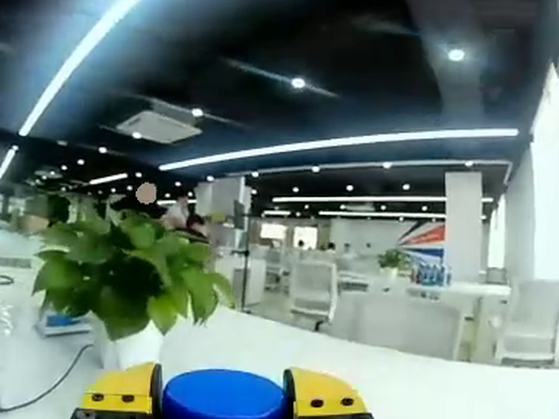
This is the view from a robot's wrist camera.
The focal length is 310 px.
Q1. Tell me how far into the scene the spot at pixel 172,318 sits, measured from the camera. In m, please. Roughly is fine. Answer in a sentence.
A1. It's about 0.4 m away.

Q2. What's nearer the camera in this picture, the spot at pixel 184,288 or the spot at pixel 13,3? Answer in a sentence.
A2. The closer one is the spot at pixel 184,288.

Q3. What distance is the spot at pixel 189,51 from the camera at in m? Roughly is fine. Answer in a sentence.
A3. The camera is 2.6 m from the spot at pixel 189,51.

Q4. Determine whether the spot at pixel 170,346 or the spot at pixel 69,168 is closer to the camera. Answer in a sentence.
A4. It looks like the spot at pixel 170,346 is nearer.

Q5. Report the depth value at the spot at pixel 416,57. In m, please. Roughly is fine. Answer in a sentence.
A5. The camera is 2.5 m from the spot at pixel 416,57.

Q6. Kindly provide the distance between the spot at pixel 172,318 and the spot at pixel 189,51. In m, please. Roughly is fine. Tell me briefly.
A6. Somewhere around 2.9 m.

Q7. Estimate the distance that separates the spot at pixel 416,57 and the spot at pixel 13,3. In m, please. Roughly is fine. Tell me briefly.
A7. Around 3.7 m, point to point.

